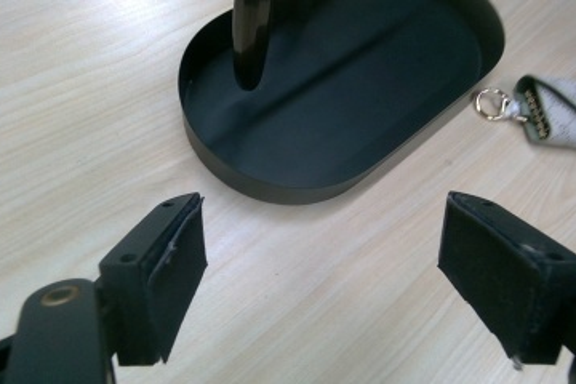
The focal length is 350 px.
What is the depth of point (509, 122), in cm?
29.5
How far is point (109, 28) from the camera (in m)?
0.265
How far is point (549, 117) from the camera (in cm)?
27.7
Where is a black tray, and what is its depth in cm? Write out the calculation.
Pixel: (375, 60)
Edges: (181, 101), (453, 101)
Size in pixels = 453 - 181 = 272 px
Physical size: about 21.9 cm
Distance from the camera = focal length * physical size / size in pixels = 350 * 21.9 / 272 = 28.2 cm
